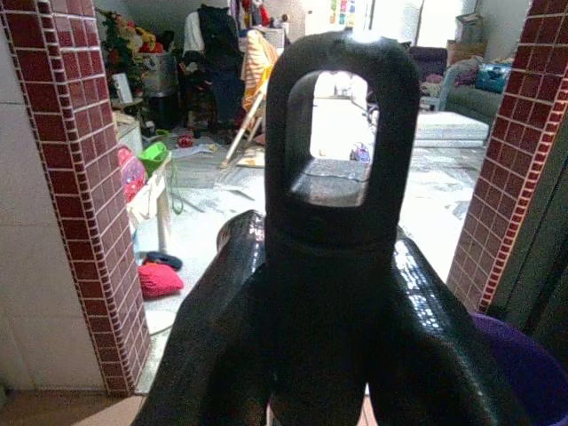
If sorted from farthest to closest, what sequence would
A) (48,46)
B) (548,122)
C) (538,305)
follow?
(538,305), (548,122), (48,46)

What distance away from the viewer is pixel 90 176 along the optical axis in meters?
0.682

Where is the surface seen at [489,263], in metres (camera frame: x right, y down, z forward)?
(0.493, 0.131, 0.851)

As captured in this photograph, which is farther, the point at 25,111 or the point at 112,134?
the point at 112,134

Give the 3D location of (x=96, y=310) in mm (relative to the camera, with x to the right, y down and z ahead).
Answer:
(-416, 227, 795)

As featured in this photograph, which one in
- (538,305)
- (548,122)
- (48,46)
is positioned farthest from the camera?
(538,305)

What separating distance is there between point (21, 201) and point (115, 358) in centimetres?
43.4

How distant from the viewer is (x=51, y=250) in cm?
72.1

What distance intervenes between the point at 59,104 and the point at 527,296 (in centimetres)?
104.1

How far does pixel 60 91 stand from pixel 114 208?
285mm

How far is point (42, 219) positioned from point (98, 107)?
0.797 feet

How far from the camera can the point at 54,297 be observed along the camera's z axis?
2.564 feet

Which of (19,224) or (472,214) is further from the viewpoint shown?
(472,214)

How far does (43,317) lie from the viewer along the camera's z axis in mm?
810

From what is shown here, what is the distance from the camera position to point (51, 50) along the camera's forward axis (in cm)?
55.7

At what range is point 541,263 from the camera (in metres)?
0.788

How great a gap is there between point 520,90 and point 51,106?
902 mm

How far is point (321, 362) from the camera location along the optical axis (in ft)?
0.220

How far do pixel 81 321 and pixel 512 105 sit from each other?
42.46 inches

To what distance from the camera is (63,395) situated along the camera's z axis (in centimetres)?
91.0

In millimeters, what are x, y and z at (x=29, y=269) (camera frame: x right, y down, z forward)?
(-528, 128, 744)

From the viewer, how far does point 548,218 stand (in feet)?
2.425

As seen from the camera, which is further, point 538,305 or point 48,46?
point 538,305
